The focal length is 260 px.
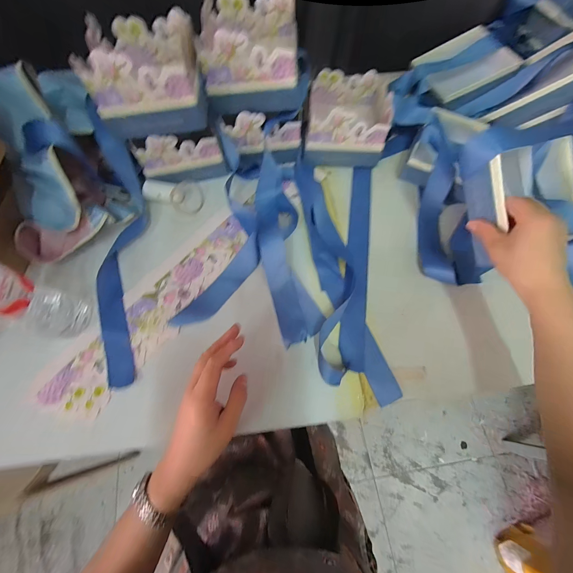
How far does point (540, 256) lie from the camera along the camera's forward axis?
0.29 m

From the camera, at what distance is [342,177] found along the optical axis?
1.675 ft

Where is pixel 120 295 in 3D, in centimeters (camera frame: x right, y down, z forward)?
(-27.0, 1.4, 41.2)

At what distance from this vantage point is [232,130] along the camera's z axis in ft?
1.41

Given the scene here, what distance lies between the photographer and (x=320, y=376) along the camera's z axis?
0.38 metres

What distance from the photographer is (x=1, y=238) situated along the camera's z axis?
1.231 feet

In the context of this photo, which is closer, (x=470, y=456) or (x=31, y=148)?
(x=31, y=148)

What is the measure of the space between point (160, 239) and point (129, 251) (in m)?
0.05

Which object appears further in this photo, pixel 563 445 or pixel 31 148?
pixel 31 148

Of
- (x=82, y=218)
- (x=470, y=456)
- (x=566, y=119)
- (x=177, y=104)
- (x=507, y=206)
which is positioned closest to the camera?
(x=507, y=206)

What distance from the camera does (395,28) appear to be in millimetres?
558

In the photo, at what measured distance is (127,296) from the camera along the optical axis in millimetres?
408

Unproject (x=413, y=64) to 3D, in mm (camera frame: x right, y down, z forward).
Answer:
(276, -485, 579)

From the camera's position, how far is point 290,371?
376 millimetres

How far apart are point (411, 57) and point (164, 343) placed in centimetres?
79.5

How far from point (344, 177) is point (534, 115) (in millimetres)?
337

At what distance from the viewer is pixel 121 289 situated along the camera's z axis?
1.359 ft

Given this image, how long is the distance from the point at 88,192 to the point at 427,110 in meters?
0.62

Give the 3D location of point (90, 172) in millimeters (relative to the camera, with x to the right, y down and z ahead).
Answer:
(-320, -185, 411)

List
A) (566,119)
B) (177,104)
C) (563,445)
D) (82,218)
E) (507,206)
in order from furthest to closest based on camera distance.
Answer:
(566,119)
(82,218)
(177,104)
(507,206)
(563,445)

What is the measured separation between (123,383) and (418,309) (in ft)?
1.47

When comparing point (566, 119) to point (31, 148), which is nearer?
point (31, 148)

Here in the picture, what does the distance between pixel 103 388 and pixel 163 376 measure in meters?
0.08
